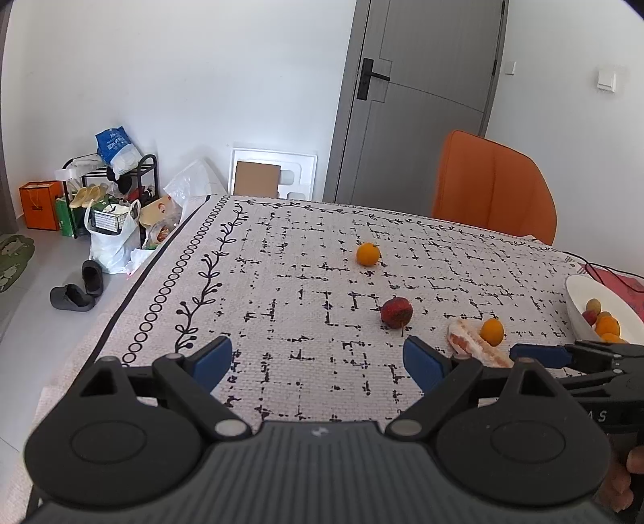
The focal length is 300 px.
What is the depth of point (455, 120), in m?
1.43
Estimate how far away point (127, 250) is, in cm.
129.6
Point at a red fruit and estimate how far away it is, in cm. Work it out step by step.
Position in the image: (397, 312)
Opposite edges: (396, 296), (396, 329)
Size in the image = 329 - 296 = 33 px
Real size ~ 2.6 cm
Distance = focal length * real size / size in the image = 300 * 2.6 / 33 = 23.6 cm
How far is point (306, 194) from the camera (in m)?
1.65
